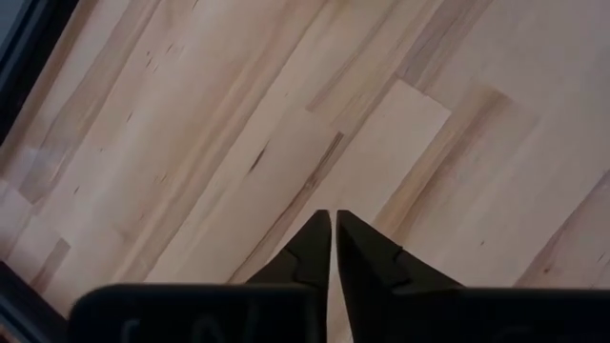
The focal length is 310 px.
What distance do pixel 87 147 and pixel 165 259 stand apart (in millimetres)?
112

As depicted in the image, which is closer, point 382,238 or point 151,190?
point 382,238

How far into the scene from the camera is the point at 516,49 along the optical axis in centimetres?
18.5

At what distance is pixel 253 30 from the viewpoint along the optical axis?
218mm

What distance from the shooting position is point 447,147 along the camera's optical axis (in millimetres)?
195

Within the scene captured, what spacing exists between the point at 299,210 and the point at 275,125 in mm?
62

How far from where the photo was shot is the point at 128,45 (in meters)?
0.238

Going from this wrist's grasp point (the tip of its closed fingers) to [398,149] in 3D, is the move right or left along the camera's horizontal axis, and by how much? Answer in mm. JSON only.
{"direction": "right", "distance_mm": 50}

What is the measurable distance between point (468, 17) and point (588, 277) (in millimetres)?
172

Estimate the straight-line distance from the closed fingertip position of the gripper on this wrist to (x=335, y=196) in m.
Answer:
0.100

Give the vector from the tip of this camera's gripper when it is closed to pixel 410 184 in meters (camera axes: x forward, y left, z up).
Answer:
(0.090, -0.057, 0.012)

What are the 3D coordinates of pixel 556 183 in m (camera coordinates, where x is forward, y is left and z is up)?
(0.183, -0.149, -0.006)

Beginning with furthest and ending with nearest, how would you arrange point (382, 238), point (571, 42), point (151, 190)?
1. point (151, 190)
2. point (571, 42)
3. point (382, 238)

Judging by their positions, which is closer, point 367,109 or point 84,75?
point 367,109

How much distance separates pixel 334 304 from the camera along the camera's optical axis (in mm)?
210

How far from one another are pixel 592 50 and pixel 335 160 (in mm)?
162

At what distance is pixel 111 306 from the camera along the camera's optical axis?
0.112ft

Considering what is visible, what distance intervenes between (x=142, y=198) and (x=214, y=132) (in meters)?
0.079

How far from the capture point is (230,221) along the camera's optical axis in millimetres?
225

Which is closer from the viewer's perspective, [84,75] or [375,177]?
[375,177]

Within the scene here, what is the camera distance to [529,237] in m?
0.186

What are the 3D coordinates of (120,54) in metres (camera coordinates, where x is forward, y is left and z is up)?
(0.239, 0.146, 0.094)

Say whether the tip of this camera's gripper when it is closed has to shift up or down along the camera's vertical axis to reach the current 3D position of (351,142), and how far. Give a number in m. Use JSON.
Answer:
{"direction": "up", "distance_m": 0.040}

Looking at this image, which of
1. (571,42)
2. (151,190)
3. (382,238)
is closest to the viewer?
(382,238)

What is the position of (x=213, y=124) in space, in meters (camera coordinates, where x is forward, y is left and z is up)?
(0.226, 0.068, 0.036)

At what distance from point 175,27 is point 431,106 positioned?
0.631 feet

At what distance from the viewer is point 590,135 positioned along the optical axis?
0.587 ft
